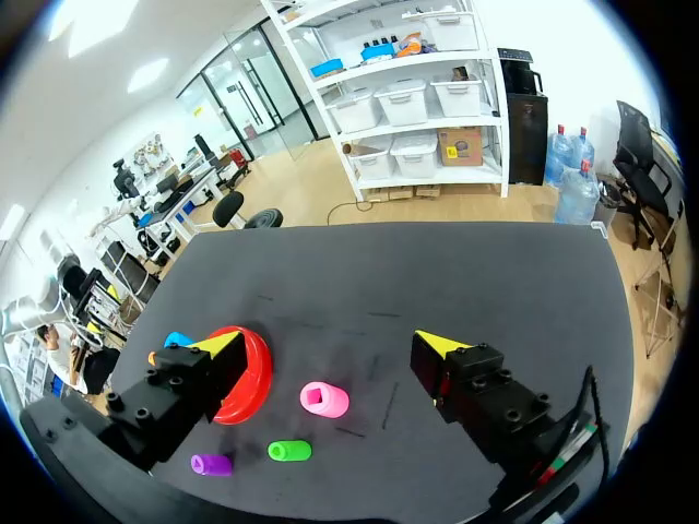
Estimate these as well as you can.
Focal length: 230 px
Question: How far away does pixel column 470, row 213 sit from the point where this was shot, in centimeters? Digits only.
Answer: 127.9

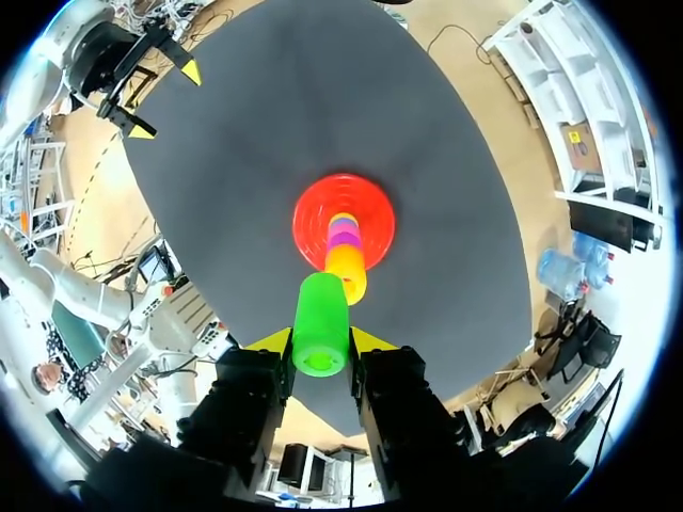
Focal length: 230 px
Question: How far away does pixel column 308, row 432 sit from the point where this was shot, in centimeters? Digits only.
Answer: 147.6

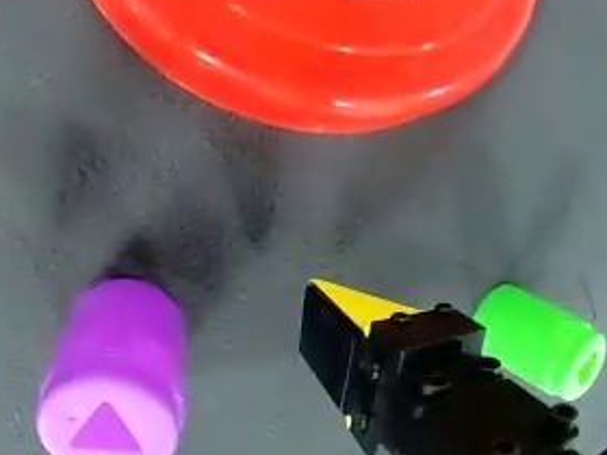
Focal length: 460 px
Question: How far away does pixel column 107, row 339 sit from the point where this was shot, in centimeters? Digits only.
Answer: 9.4

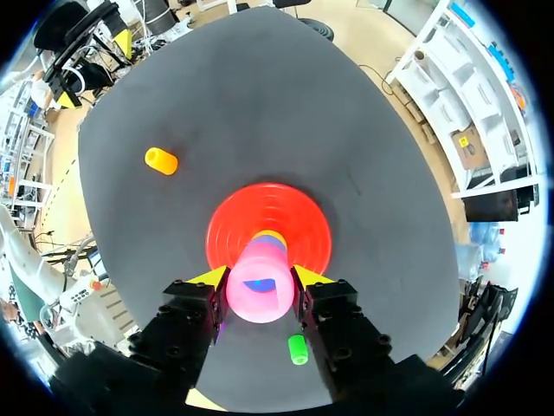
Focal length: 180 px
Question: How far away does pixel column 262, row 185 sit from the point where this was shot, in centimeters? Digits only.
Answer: 23.7

